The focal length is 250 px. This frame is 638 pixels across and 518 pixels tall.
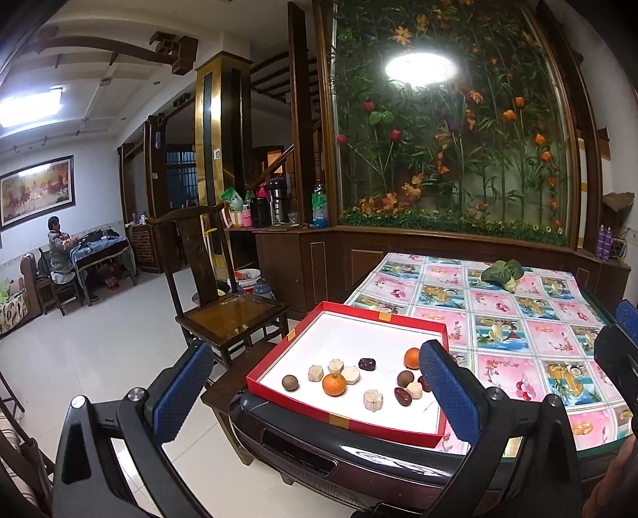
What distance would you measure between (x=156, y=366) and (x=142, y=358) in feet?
0.621

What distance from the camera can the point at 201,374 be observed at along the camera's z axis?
93 mm

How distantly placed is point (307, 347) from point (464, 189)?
1469 millimetres

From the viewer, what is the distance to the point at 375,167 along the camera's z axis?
153.2 cm

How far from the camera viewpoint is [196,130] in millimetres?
1982

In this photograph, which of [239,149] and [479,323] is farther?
[239,149]

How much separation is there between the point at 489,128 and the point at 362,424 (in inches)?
66.75

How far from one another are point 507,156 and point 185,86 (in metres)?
3.276

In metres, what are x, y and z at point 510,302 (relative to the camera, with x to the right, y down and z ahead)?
(0.517, 0.087, 0.500)

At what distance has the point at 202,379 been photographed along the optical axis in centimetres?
9.4

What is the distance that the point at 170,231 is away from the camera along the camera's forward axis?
2.995 metres

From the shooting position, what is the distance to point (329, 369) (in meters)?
0.339

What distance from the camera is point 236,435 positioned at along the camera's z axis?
28.9 cm

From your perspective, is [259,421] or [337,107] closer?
[259,421]

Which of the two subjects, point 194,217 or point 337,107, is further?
point 337,107

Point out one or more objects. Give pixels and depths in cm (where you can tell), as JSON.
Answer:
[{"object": "floral plastic cloth", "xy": [518, 339], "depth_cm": 36.0}, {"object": "leafy green vegetable", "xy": [503, 273], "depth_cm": 56.9}, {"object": "person", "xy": [58, 255]}, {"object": "dark wooden chair", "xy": [231, 311], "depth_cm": 112.2}, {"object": "shallow red tray", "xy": [347, 423], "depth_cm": 24.0}, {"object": "glass flower panel", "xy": [451, 120]}]

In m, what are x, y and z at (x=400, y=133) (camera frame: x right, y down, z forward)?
(0.549, -0.884, 1.358)

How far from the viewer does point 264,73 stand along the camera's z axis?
2.752 m
